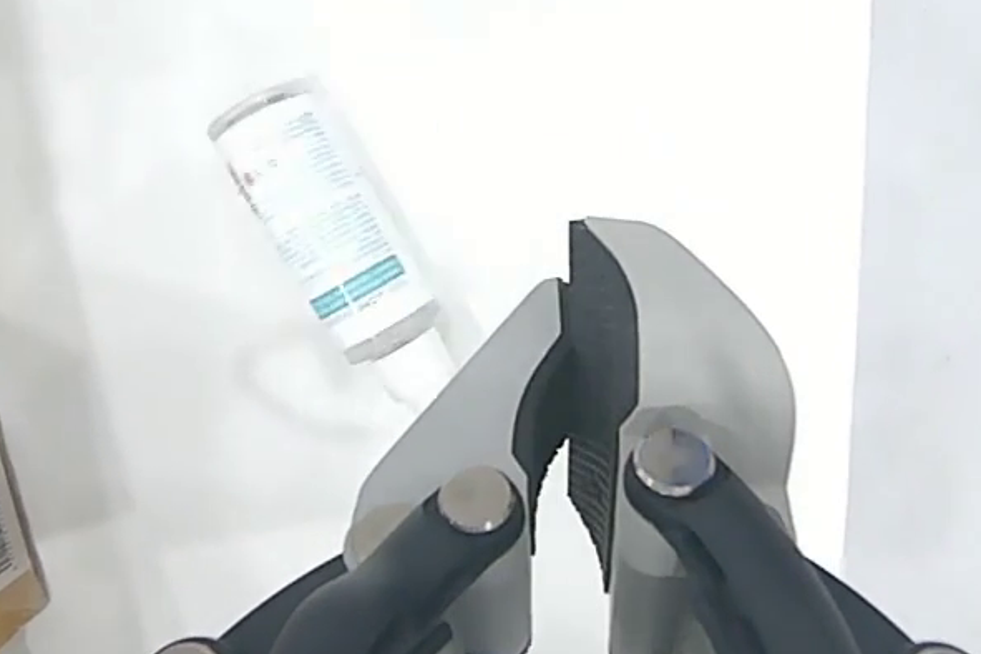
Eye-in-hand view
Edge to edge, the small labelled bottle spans 4.7 cm.
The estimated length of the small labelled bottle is 11.1 cm.
